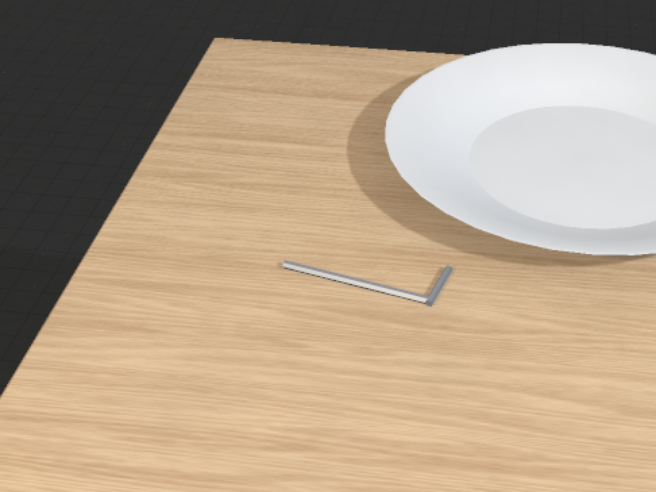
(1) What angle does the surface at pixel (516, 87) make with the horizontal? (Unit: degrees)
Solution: 23
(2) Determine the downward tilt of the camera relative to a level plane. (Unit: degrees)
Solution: 36
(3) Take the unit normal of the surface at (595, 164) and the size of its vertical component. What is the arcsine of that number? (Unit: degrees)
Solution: 90
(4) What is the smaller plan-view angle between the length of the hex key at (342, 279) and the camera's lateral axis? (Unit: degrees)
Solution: 24
